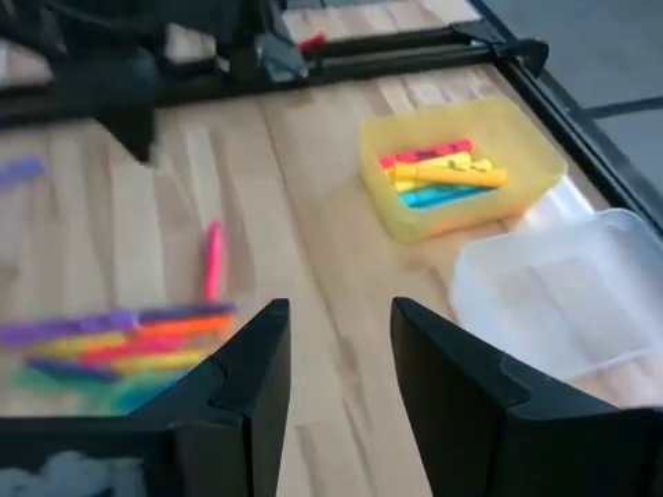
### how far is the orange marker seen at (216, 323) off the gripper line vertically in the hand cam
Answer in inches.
5.9 in down

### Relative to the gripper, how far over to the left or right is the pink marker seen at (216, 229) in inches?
4.0 in to the left

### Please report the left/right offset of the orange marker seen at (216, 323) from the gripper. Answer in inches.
3.6 in to the left

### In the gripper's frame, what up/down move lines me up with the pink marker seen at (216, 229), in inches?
3.6 in down

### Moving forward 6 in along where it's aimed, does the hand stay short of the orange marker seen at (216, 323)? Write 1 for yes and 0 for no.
1

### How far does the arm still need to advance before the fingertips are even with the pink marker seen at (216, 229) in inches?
about 13.3 in

